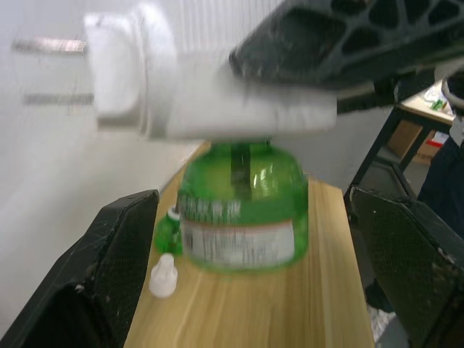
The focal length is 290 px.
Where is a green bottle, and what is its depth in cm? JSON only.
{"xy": [247, 225], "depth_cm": 9.0}
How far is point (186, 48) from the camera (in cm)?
7.2
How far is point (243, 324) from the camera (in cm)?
26.2
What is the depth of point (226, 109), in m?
0.074
